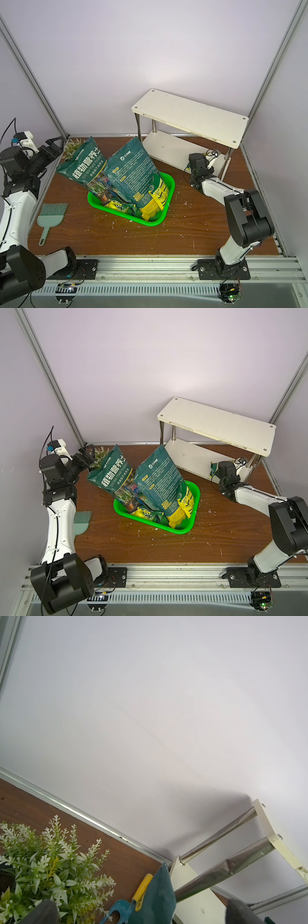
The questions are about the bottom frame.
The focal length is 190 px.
Prompt: Closer to the jaws, the blue hand fork near column 122, row 908 or is it the potted plant near column 41, row 875?
Response: The potted plant.

